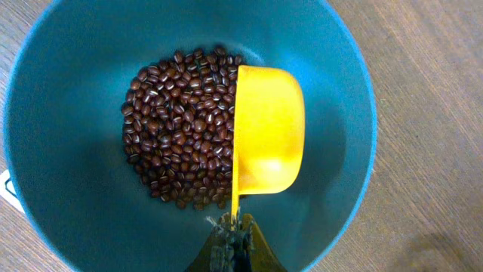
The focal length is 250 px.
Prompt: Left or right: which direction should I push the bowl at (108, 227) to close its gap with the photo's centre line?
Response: right

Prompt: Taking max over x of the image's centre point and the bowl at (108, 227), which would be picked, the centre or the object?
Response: the centre

